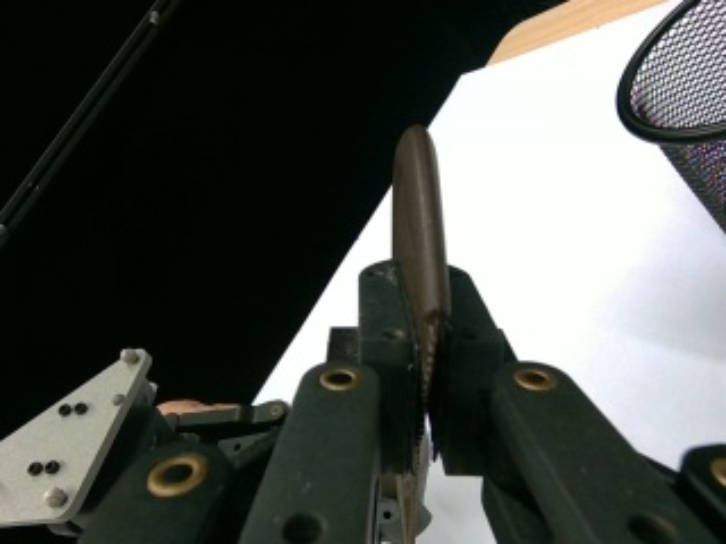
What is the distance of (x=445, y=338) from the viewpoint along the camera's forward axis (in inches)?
3.25

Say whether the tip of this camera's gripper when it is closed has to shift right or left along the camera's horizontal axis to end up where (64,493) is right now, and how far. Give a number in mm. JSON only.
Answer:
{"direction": "left", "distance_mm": 107}

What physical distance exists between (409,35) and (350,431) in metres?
1.49

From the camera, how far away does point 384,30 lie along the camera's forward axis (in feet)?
4.39

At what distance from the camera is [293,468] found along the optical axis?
0.06 metres

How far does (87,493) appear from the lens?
16.5 cm

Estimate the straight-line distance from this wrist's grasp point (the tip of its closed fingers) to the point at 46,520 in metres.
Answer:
0.14

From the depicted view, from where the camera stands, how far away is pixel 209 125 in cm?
115.6

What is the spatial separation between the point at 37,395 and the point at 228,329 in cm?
42.5

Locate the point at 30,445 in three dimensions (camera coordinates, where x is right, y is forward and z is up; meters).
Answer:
(-0.116, 0.173, -0.061)

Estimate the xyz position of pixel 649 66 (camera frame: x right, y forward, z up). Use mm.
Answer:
(119, 201, 85)

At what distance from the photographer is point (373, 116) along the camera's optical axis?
53.51 inches

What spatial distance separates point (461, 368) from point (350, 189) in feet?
4.27

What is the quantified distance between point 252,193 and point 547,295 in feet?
3.35

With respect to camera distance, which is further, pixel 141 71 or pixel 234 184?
pixel 234 184

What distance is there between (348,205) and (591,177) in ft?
3.46

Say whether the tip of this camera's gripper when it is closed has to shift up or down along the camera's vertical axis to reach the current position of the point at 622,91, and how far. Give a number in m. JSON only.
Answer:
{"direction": "up", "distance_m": 0.079}

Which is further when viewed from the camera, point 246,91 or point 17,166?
point 246,91

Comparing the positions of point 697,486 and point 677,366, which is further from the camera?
point 677,366

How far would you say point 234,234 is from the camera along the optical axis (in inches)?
48.07

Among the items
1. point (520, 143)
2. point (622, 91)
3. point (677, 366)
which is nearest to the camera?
point (622, 91)

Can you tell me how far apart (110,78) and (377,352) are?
3.879 ft

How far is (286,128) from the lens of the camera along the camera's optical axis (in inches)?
49.04

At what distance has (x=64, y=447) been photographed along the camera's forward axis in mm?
171

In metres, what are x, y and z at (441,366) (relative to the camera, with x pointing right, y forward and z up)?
(0.013, 0.084, -0.016)

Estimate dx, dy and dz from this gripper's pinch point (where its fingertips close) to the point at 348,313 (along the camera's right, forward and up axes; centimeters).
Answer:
(-2.4, 38.1, -3.5)

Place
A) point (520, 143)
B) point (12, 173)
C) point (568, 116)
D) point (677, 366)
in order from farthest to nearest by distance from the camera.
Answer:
point (12, 173) > point (520, 143) > point (568, 116) > point (677, 366)
